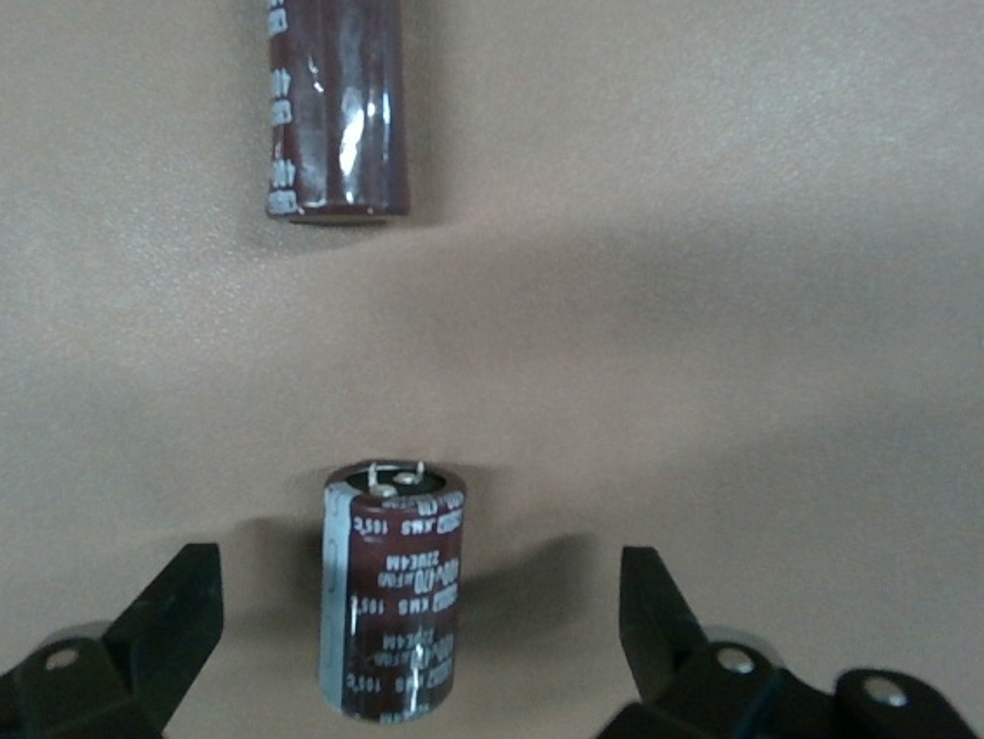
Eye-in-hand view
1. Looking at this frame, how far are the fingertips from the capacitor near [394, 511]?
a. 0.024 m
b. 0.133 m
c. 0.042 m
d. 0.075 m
c
